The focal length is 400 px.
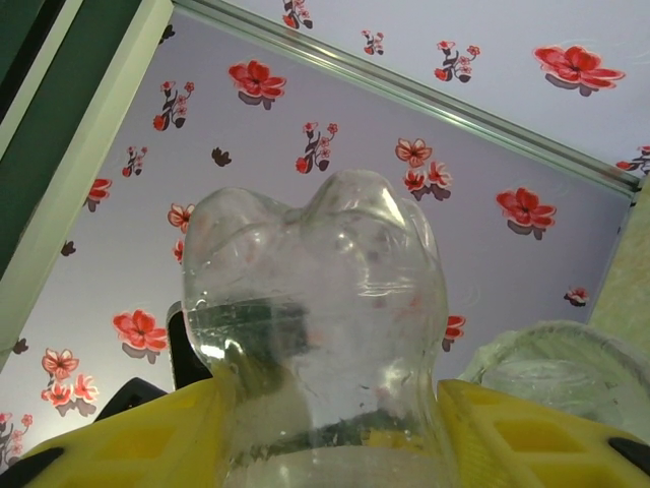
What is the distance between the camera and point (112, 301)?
29.52 inches

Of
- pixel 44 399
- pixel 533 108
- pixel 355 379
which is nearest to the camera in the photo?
pixel 355 379

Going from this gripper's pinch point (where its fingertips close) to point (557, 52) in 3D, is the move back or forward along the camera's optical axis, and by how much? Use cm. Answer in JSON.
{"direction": "forward", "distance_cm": 44.1}

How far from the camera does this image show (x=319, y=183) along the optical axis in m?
0.76

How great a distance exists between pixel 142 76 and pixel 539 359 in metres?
0.84

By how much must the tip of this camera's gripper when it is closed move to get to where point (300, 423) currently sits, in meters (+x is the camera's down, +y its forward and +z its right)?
(-0.003, -0.019, -0.007)

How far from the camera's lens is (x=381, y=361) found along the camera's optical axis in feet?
0.26

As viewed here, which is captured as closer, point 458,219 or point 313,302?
point 313,302

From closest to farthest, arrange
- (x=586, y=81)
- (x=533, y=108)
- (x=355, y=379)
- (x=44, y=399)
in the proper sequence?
(x=355, y=379), (x=586, y=81), (x=533, y=108), (x=44, y=399)

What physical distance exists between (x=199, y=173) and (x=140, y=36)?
11.44 inches

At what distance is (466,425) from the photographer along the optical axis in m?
0.07

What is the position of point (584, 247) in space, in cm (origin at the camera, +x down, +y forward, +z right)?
(0.5, 74.6, 48.9)

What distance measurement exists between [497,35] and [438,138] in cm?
23.3

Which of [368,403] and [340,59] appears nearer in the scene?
[368,403]

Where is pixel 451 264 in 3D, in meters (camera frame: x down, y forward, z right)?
(0.038, 0.747, 0.234)

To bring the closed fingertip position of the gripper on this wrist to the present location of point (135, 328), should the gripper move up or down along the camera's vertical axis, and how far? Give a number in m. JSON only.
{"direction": "down", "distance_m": 0.123}

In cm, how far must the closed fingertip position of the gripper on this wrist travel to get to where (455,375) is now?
70.6

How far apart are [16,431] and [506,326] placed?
935mm

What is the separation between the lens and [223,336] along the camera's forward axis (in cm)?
8.1

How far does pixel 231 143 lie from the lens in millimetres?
772

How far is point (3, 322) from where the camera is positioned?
0.73 meters

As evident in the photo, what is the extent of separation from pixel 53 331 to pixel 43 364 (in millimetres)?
63

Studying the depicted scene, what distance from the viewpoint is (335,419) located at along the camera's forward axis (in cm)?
7.5

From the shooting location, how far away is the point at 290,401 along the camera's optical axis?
0.07 meters

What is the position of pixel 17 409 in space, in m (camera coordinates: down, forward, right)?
(0.308, 0.735, -0.582)

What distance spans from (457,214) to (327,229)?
0.72m

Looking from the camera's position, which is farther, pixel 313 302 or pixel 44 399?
pixel 44 399
